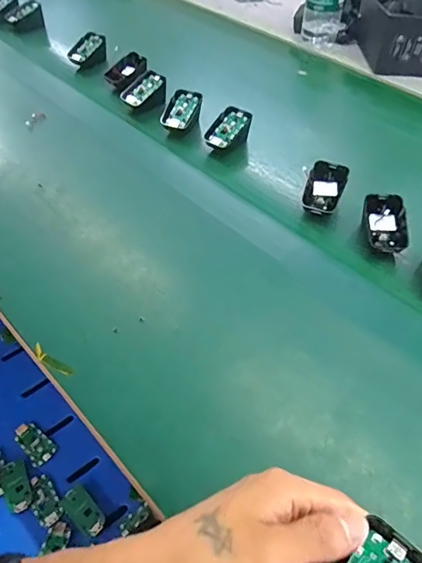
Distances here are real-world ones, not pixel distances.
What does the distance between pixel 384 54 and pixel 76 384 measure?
71.6 centimetres

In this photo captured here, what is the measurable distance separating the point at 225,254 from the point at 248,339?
0.108m

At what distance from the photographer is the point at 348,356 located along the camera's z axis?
41.6 cm

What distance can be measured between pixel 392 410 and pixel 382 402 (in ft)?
0.033

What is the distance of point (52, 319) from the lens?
43.7cm

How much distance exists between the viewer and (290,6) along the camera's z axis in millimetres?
1010

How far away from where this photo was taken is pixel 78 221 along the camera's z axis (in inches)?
20.74

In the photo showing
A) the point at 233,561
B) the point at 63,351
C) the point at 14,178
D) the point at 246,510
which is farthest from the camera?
the point at 14,178

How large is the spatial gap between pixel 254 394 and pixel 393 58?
637 millimetres

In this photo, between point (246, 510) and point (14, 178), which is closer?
point (246, 510)

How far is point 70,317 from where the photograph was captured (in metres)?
0.441

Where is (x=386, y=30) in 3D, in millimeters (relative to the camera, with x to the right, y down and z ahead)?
(291, -416, 744)

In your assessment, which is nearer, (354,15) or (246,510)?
(246,510)

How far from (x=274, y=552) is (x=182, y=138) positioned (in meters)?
0.564

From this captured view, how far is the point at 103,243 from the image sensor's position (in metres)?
0.505

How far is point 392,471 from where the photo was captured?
351 millimetres

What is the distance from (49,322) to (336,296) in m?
0.287

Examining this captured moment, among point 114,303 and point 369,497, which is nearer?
point 369,497

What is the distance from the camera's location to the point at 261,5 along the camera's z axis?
101.1cm

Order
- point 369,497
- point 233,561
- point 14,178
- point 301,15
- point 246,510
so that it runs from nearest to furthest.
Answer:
1. point 233,561
2. point 246,510
3. point 369,497
4. point 14,178
5. point 301,15

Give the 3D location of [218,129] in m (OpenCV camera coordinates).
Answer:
(0.010, -0.209, 0.618)

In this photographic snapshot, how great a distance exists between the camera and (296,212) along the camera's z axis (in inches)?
22.14

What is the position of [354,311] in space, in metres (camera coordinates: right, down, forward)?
(0.143, 0.030, 0.448)
